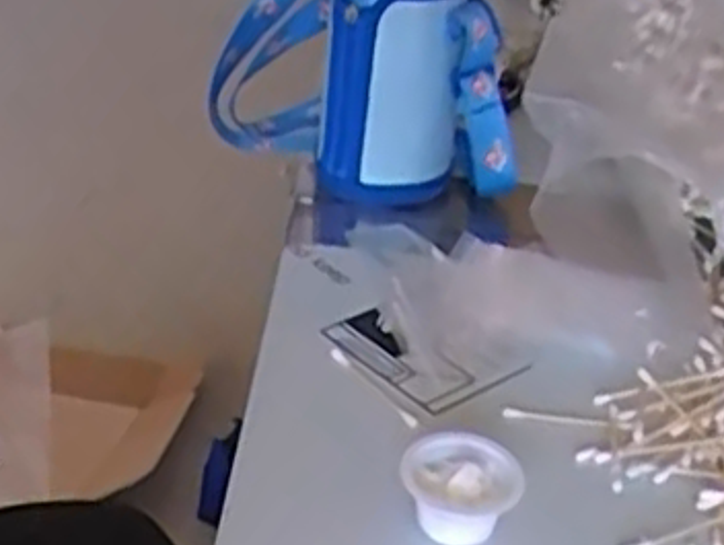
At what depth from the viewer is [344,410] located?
61.3cm

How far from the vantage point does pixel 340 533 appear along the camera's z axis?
0.539 metres

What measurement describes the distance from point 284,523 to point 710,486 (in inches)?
8.06

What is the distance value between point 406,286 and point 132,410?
0.647m

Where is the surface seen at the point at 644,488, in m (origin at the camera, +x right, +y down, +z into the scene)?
(0.135, 0.103, 0.573)

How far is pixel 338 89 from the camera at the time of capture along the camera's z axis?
2.533 ft

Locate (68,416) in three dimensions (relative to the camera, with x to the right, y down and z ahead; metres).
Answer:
(-0.323, 0.159, 1.299)

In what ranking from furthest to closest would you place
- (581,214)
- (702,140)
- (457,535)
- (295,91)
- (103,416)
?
(103,416)
(295,91)
(581,214)
(702,140)
(457,535)

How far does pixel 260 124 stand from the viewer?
922 mm

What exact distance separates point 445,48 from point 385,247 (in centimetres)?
13.7

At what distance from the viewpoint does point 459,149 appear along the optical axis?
32.41 inches

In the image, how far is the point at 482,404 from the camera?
62.6 centimetres

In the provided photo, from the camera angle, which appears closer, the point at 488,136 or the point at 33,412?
the point at 488,136

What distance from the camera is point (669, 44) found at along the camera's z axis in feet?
2.509

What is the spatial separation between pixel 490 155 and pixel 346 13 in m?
0.135

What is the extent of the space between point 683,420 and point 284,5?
0.414 m

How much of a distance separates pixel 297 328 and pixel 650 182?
0.243 m

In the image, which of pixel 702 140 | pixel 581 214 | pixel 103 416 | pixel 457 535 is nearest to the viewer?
pixel 457 535

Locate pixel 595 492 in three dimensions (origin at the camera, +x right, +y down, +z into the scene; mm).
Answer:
(110, 104, 566)

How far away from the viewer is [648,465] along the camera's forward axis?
58.5 cm

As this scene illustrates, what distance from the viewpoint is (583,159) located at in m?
0.714

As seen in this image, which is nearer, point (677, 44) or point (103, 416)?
point (677, 44)

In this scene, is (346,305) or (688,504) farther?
(346,305)
